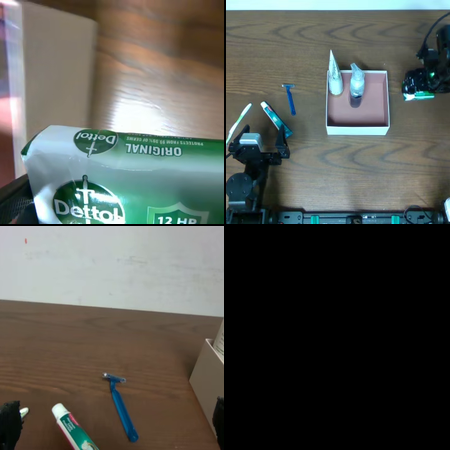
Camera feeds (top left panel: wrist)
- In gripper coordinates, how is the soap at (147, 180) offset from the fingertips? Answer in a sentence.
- For the jaws to reach the soap at (147, 180), they need to travel 0.3 cm right, 2.5 cm up and 2.3 cm back.
